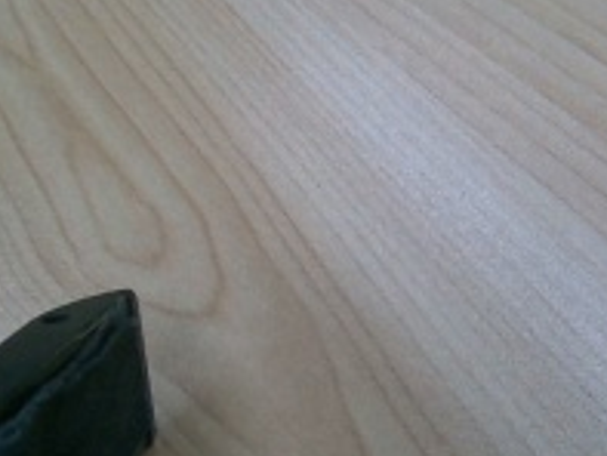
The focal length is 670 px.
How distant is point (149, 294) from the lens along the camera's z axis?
11.0cm

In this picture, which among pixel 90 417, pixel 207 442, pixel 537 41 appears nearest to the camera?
pixel 90 417

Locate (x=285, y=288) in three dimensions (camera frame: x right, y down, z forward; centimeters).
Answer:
(-0.2, 1.0, 10.7)

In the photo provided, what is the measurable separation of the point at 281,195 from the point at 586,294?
5.3cm

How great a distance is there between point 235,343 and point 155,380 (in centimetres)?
1.3

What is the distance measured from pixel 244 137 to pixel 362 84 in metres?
0.02

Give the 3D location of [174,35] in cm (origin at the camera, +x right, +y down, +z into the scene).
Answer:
(-2.4, -3.7, 13.8)

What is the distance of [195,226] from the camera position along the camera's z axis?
11.5 cm

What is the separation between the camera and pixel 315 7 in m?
0.14

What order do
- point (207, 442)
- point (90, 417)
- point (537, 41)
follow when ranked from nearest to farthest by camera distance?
point (90, 417)
point (207, 442)
point (537, 41)

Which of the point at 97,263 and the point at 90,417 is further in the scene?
the point at 97,263

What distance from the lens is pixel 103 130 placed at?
0.13m

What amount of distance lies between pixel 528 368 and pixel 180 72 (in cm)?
8.4

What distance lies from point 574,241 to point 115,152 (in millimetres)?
80

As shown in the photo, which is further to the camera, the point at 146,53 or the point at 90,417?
the point at 146,53

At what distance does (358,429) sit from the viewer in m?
0.09

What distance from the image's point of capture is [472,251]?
0.10 metres

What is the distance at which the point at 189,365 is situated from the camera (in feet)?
0.34

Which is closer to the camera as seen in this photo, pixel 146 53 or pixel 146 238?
pixel 146 238

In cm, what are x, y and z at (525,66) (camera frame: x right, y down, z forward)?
(4.2, -3.1, 12.3)

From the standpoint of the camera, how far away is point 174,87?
0.13 metres

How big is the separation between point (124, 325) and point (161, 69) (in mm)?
68

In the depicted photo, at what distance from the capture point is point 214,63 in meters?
0.13
